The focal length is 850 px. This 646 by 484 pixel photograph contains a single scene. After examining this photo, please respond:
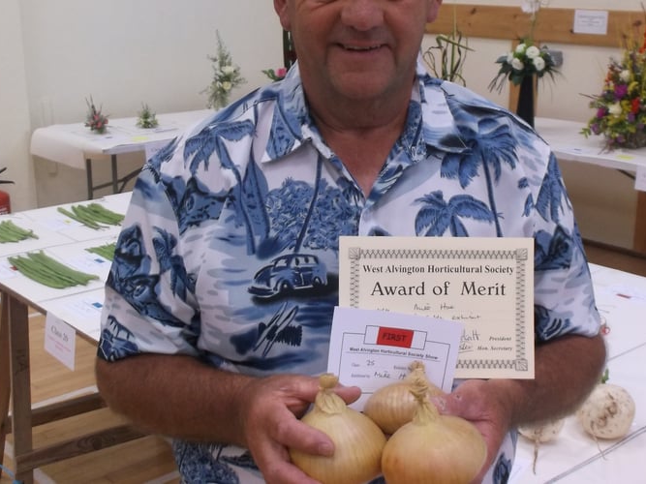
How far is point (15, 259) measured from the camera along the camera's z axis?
8.78 ft

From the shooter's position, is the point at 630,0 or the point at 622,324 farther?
the point at 630,0

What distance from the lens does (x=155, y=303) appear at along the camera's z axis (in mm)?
1073

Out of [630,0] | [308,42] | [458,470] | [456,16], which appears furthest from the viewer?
[456,16]

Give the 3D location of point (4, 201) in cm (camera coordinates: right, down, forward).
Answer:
(-185, -23, 497)

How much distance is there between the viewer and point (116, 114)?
5.80m

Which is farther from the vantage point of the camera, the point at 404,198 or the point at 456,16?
the point at 456,16

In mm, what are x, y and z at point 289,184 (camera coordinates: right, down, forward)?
(-43, -73, 1075)

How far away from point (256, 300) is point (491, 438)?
327 mm

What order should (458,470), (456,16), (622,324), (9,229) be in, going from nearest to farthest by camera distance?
(458,470), (622,324), (9,229), (456,16)

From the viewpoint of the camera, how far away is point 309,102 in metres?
1.12

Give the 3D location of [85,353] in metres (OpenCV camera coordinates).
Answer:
(-1.08, 0.51, 3.90)

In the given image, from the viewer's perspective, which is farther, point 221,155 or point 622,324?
point 622,324

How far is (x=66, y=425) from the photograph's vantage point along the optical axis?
3.31m

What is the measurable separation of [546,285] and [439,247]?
180 mm

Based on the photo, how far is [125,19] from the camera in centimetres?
573

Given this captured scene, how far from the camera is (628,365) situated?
2.03 m

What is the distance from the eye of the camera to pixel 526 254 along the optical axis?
3.40 ft

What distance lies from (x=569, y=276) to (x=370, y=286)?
28cm

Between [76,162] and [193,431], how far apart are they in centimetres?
389

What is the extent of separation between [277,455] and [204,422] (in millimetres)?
180

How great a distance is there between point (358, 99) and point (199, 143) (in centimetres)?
21

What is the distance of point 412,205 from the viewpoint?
108cm
